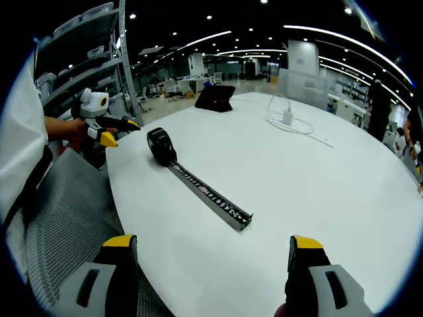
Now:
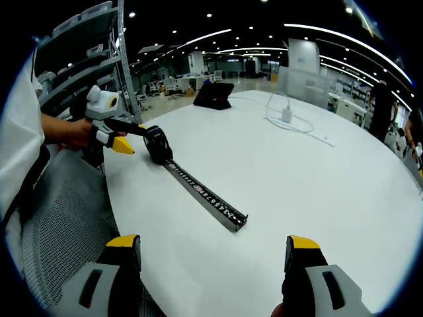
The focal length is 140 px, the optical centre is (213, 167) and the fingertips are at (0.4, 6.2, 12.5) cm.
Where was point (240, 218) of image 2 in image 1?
[245, 217]
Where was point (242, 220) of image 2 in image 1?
[247, 219]
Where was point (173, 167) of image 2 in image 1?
[177, 168]
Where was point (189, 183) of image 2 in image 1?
[194, 184]
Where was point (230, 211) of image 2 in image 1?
[235, 211]
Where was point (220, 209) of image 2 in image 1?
[225, 208]
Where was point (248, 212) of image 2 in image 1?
[252, 211]
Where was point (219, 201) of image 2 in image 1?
[224, 201]
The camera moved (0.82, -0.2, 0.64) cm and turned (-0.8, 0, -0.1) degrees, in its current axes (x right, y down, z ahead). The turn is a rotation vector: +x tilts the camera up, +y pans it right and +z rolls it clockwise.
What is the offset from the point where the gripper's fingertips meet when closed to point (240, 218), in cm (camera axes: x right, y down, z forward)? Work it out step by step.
Same point in image 1: (245, 217)
Lens distortion: small
Corrected for the turn = (245, 217) rotated by (0.8, 0, 0.1) degrees = (245, 215)
Shift in x = 245 - 240 = 5 px, too small to triangulate
Depth ≈ 19.0 cm
Right of the camera ≈ 3.9 cm
Down from the camera ≈ 7.3 cm
Offset = (right, down, depth) - fingertips = (3.9, 7.3, 19.0) - (0.4, 6.2, 12.5) = (3.5, 1.1, 6.5) cm
Between the fingers? no
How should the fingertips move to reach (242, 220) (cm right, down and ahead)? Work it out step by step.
Same point in image 1: (247, 219)
Lens distortion: small
Corrected for the turn = (247, 219) rotated by (0.8, 0, 0.1) degrees = (247, 217)
Shift in x = 247 - 242 = 5 px, too small to triangulate
Depth ≈ 18.7 cm
Right of the camera ≈ 4.2 cm
Down from the camera ≈ 7.6 cm
Offset = (right, down, depth) - fingertips = (4.2, 7.6, 18.7) - (0.4, 6.2, 12.5) = (3.8, 1.4, 6.2) cm
Between the fingers? no
